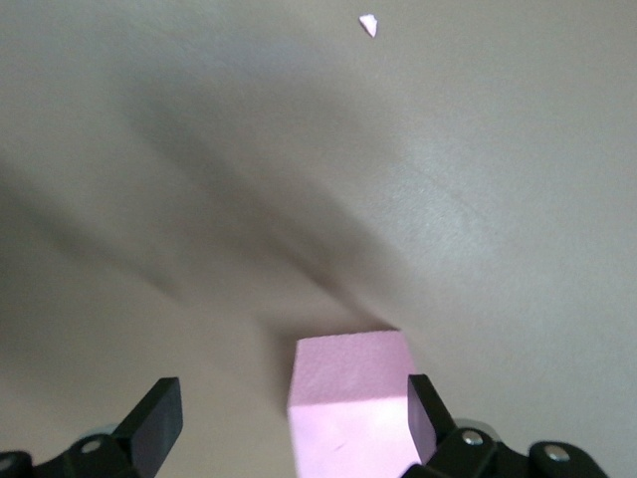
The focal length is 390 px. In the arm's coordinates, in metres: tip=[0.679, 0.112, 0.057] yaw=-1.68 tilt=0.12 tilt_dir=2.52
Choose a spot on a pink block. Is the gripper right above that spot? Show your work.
Pink block: at (350, 404)
Spot straight below the gripper: (307, 321)
Error right in the picture: about 0.024 m
Error up in the picture: about -0.013 m
Picture right, in the arm's axes = (cos(yaw), sin(yaw)) = (cos(-1.68), sin(-1.68)) = (-0.109, -0.994)
Picture up, in the arm's axes = (-sin(yaw), cos(yaw)) = (0.994, -0.109)
Move = error right * picture right + error up * picture up = 0.024 * (-0.109, -0.994) + (-0.013) * (0.994, -0.109) = (-0.016, -0.022) m
Target = tip + move = (0.679, 0.112) + (-0.016, -0.022) = (0.663, 0.090) m
Distance to move = sqrt((-0.016)^2 + (-0.022)^2) = 0.027 m
Lined up (within 0.02 m)? 0.027 >= 0.02, so no
